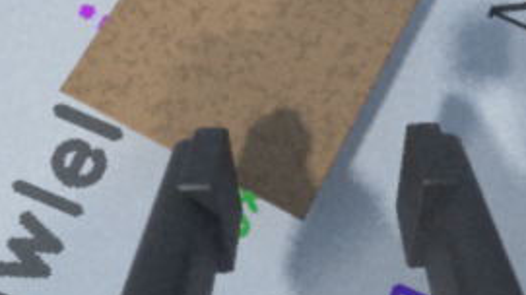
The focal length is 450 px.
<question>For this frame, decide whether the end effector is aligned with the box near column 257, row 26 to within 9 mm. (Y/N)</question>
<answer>N.</answer>
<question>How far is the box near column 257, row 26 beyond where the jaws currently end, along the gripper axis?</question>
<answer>45 mm forward.</answer>
